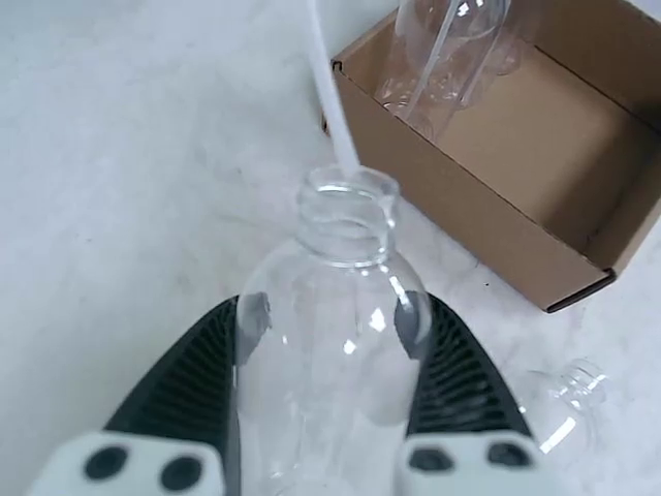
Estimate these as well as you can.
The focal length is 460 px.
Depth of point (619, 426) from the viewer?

0.234 m

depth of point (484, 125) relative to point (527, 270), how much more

0.068 m

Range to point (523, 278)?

0.247 m

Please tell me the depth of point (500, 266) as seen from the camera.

0.255 m

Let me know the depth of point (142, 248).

0.246 m

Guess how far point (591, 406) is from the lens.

0.236 m

